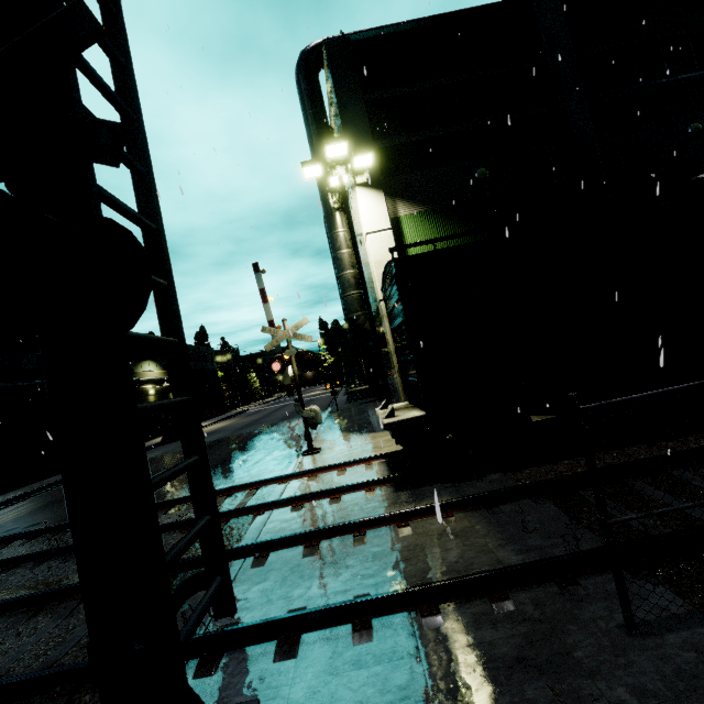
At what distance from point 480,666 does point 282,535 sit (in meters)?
4.33

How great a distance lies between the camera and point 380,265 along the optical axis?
12.7m

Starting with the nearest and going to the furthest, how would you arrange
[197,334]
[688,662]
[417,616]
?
[688,662] < [417,616] < [197,334]

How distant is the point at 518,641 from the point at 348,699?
63.2 inches

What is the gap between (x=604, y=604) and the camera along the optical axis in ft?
11.3

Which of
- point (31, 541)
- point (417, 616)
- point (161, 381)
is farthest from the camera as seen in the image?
point (161, 381)

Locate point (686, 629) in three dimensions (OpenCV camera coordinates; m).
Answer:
(2.85, 2.36, 2.99)

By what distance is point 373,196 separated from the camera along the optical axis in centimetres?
1283

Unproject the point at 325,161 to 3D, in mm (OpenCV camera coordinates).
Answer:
(-1059, -7497, 13828)

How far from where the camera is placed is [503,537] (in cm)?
496

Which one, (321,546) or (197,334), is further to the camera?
(197,334)

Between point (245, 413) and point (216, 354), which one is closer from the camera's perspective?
point (245, 413)

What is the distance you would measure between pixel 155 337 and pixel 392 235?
11394 mm

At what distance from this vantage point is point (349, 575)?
4824 millimetres

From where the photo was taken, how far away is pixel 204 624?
422 centimetres

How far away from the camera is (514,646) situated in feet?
10.5

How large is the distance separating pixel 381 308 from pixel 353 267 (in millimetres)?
2079

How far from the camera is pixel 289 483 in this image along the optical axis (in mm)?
9859

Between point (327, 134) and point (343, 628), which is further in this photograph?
point (327, 134)

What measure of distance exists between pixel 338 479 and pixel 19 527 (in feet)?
40.3

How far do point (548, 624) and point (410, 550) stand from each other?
2070 millimetres

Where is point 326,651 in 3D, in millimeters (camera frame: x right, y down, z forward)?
(-264, 3057, 3590)

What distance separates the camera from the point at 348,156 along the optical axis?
13125 mm
